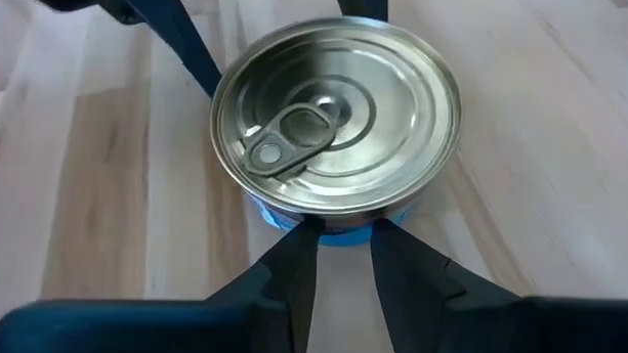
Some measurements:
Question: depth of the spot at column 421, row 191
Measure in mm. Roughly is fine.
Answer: Approx. 100 millimetres

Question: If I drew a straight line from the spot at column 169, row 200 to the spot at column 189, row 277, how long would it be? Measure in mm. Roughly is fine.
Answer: Approx. 38 millimetres

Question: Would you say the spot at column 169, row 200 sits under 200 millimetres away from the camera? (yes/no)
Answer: Yes

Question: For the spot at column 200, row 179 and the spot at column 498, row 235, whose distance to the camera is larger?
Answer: The spot at column 200, row 179

